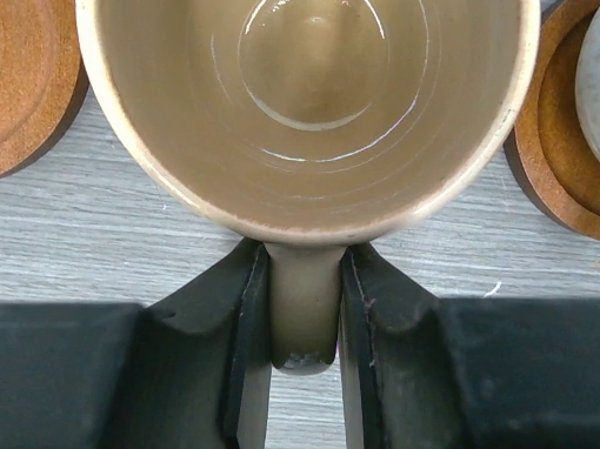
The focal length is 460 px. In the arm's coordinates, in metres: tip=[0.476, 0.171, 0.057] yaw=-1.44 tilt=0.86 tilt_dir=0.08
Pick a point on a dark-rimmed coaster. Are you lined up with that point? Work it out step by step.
Dark-rimmed coaster: pixel (14, 79)
Spot straight below the gripper: (305, 227)
Gap right in the picture ≈ -0.105 m
Gap up in the picture ≈ 0.051 m
Picture right, in the arm's axes = (cos(yaw), sin(yaw)) = (cos(-1.44), sin(-1.44)) = (0.130, -0.991)
Picture up, in the arm's axes = (-sin(yaw), cos(yaw)) = (0.991, 0.130)
Move = gap right * picture right + gap up * picture up = -0.105 * (0.130, -0.991) + 0.051 * (0.991, 0.130) = (0.037, 0.111) m
New position = tip + move = (0.476, 0.171) + (0.037, 0.111) = (0.513, 0.282) m
Distance to move = sqrt(0.037^2 + 0.111^2) = 0.117 m
Lined up (within 0.02 m)? 0.117 >= 0.02, so no
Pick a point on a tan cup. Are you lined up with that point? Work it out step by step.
Tan cup: pixel (310, 54)
Spot straight below the gripper: (305, 227)
Gap right in the picture ≈ 0.001 m
Gap up in the picture ≈ 0.056 m
Picture right, in the arm's axes = (cos(yaw), sin(yaw)) = (cos(-1.44), sin(-1.44)) = (0.130, -0.991)
Picture up, in the arm's axes = (-sin(yaw), cos(yaw)) = (0.991, 0.130)
Move = gap right * picture right + gap up * picture up = 0.001 * (0.130, -0.991) + 0.056 * (0.991, 0.130) = (0.056, 0.006) m
New position = tip + move = (0.476, 0.171) + (0.056, 0.006) = (0.532, 0.177) m
Distance to move = sqrt(0.056^2 + 0.006^2) = 0.056 m
Lined up (within 0.02 m)? 0.056 >= 0.02, so no
